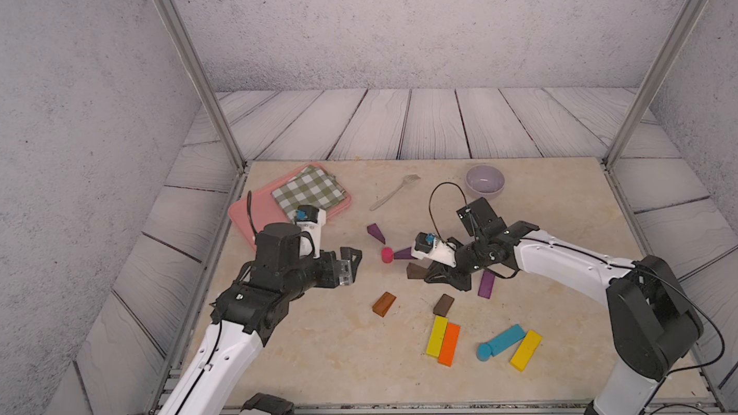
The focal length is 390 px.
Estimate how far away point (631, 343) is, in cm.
48.5
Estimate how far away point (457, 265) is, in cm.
78.2
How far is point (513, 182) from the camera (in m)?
1.186
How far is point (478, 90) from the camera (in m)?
1.086
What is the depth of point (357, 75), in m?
1.055
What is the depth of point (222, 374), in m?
0.464
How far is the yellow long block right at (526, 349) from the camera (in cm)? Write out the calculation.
Real size: about 9.3 cm
Edges: (516, 368), (535, 330)
Apparent size = sqrt((535 - 516)^2 + (368 - 330)^2) = 42 px
Distance = focal length * real size / apparent size = 390 * 9.3 / 42 = 86.4 cm
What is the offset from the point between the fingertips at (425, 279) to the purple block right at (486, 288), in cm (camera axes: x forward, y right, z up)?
8.7, 15.2, -4.2
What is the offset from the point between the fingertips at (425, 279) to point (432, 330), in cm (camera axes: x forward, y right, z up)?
1.9, 1.6, -11.8
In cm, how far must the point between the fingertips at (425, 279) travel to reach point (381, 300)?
13.4
